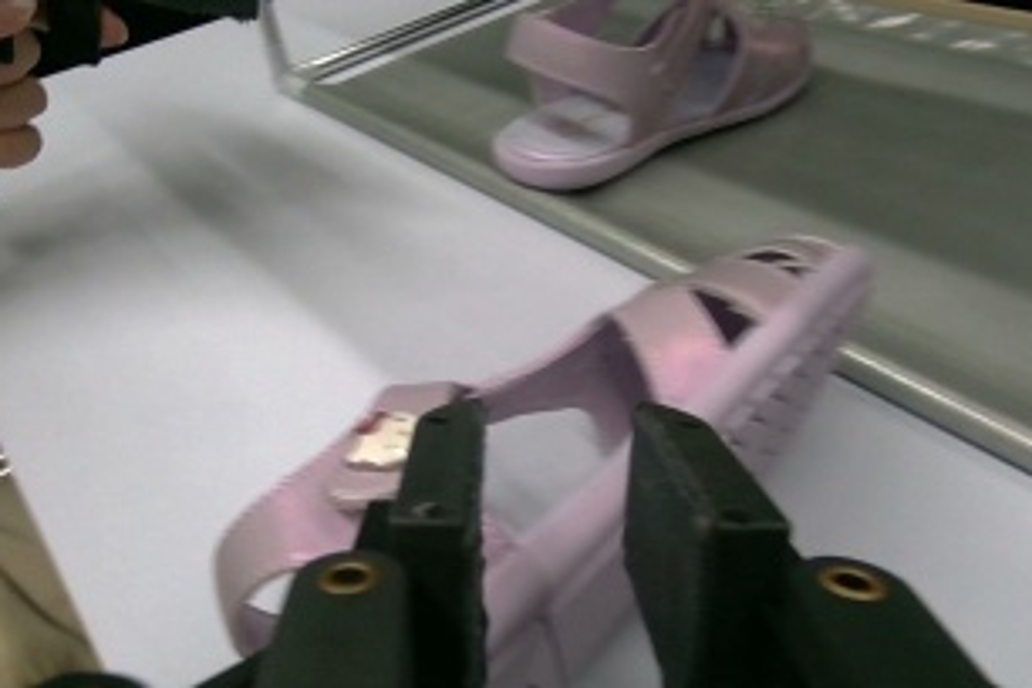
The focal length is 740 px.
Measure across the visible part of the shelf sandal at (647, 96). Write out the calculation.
Real span ≈ 12.3 cm
Endpoints: (534, 96), (794, 96)
Span in pixels = 794 − 534 = 260 px
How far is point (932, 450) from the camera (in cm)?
20.0
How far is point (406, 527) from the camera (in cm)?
7.3
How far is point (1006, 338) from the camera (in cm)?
22.4
